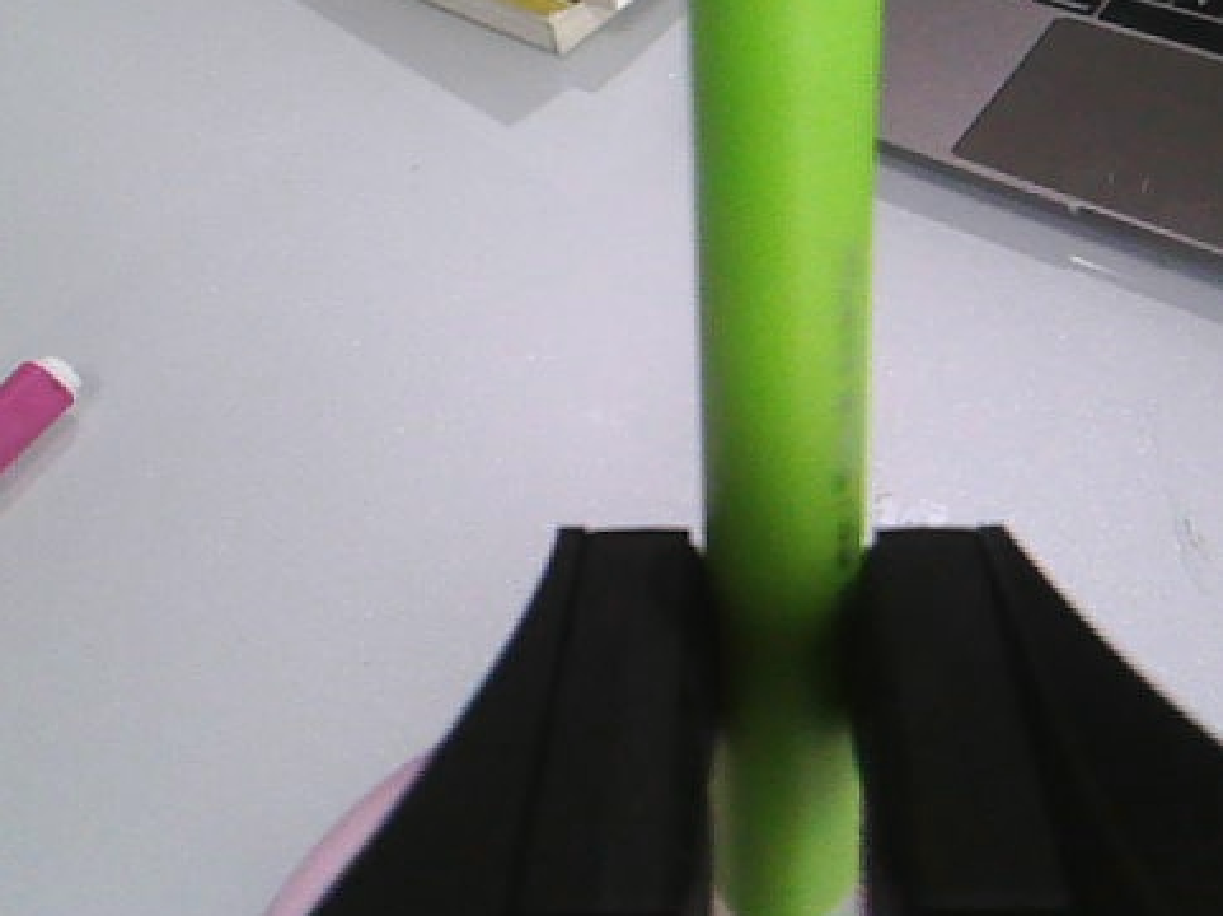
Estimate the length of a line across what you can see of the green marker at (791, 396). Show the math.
Physical size ≈ 1.3 cm
Opposite edges: (703, 396), (865, 396)
Apparent size = 865 − 703 = 162 px
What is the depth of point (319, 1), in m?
0.47
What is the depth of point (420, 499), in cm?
31.2
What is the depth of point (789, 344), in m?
0.10
